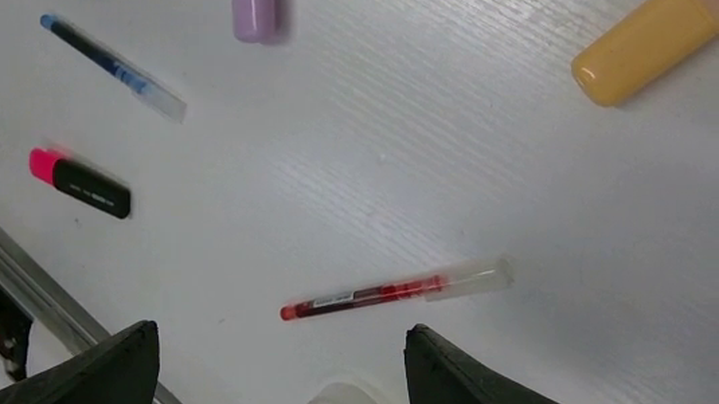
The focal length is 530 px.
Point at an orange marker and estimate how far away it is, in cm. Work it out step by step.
Location: (645, 44)
Edge pixels: (640, 6), (683, 61)
Span in the image = sqrt((683 - 640)**2 + (61 - 6)**2) = 70 px
Physical span ~ 2.5 cm
Depth = focal length * physical span / span in the image = 530 * 2.5 / 70 = 18.9 cm
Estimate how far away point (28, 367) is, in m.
0.58
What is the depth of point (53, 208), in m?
0.46
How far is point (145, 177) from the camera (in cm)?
38.0
